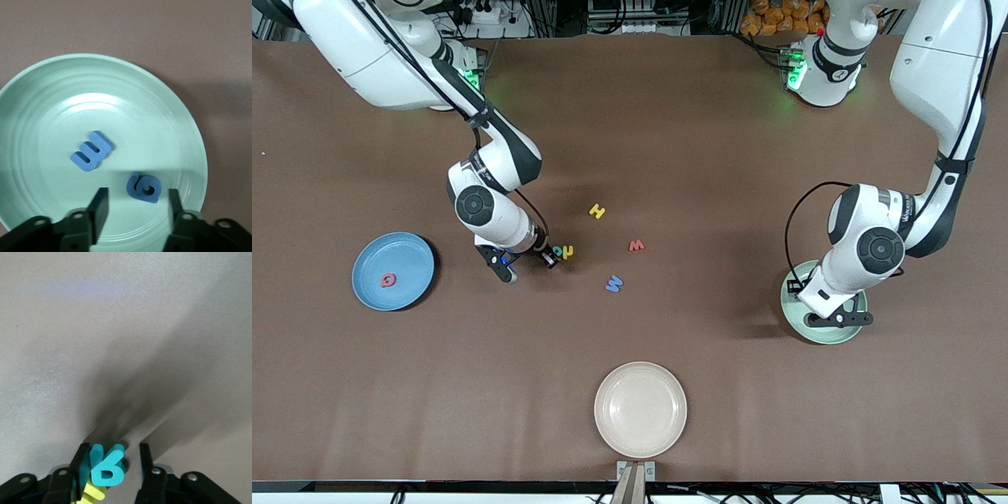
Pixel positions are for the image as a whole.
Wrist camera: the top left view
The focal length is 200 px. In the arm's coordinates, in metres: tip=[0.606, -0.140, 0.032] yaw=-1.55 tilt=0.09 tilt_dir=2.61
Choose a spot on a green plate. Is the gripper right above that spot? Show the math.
Green plate: pixel (34, 79)
Where the gripper would land: (140, 191)
Offset right in the picture: about -0.085 m
Offset up in the picture: about 0.103 m
Picture right, in the arm's axes = (cos(yaw), sin(yaw)) = (cos(-1.55), sin(-1.55)) = (0.021, -1.000)
Picture up, in the arm's axes = (-sin(yaw), cos(yaw)) = (1.000, 0.021)
Move = offset right * picture right + offset up * picture up = -0.085 * (0.021, -1.000) + 0.103 * (1.000, 0.021) = (0.101, 0.087) m
Target = tip + move = (0.606, -0.140) + (0.101, 0.087) = (0.707, -0.053) m
Distance to move = sqrt(0.101^2 + 0.087^2) = 0.133 m
Lined up (within 0.02 m)? 0.133 >= 0.02, so no
